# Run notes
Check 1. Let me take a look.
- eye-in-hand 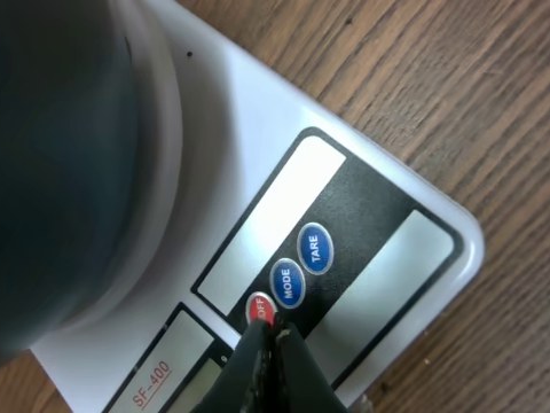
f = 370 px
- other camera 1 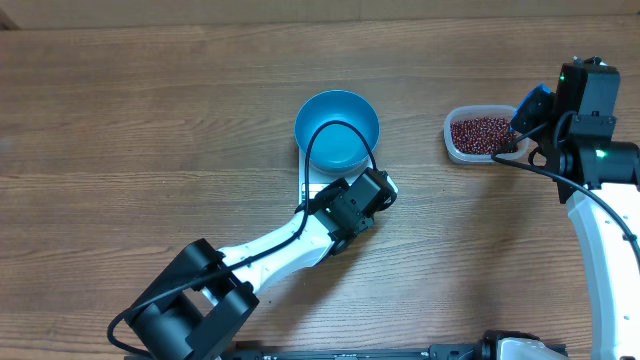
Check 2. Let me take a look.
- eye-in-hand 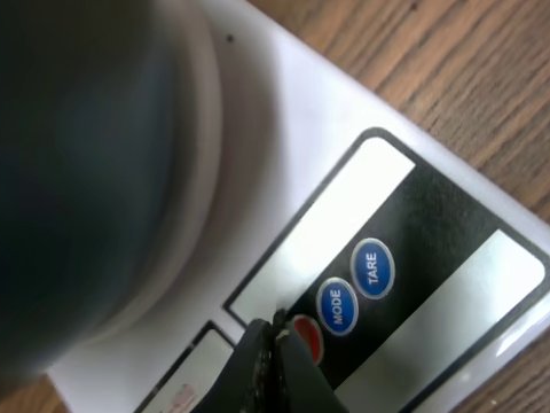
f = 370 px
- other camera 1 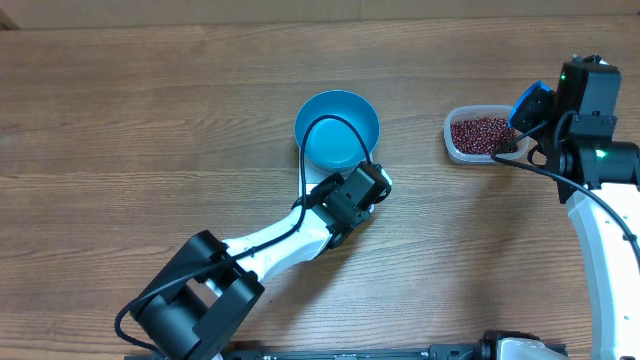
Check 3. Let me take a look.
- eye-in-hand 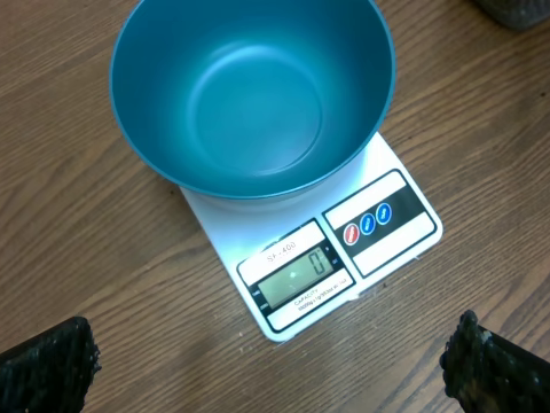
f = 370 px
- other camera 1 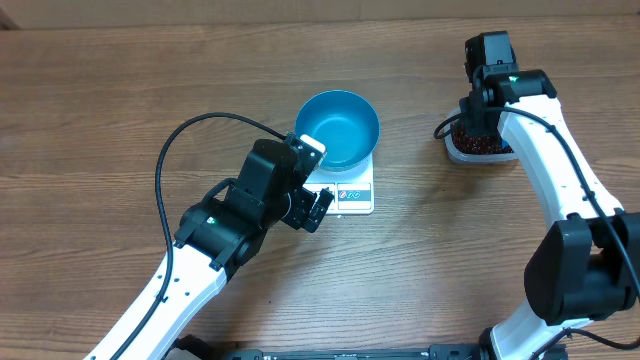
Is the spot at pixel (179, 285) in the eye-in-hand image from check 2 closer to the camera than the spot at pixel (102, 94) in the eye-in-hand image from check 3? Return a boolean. True
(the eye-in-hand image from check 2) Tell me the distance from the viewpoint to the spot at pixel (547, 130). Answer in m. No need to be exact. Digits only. 0.10
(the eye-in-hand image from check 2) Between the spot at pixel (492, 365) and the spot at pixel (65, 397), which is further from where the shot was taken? spot at pixel (65, 397)
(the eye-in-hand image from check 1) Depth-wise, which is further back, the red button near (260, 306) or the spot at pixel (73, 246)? red button near (260, 306)
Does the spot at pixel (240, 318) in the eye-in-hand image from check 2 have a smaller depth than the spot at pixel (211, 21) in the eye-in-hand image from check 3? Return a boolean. True
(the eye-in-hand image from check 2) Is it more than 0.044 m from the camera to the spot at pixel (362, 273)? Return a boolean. True
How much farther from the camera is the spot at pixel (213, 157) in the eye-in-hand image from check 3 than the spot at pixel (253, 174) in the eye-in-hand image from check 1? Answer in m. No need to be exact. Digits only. 0.15
